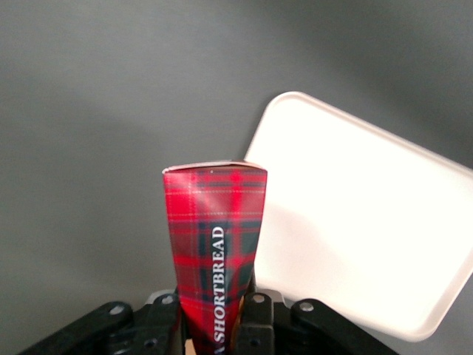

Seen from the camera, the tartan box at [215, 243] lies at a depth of 10 cm.
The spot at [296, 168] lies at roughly 39 cm from the camera.
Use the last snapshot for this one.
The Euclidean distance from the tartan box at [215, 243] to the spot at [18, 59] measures 39 cm.
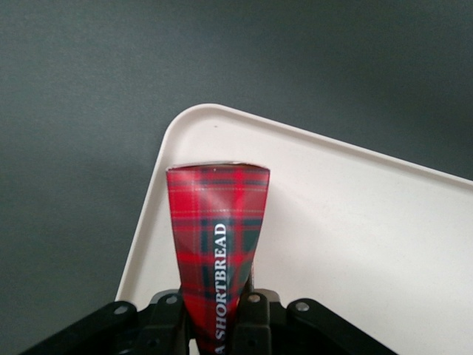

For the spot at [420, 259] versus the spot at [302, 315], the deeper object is the spot at [420, 259].
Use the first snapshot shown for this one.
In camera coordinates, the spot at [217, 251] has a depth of 10 cm.
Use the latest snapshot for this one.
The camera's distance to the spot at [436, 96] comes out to 22 cm.
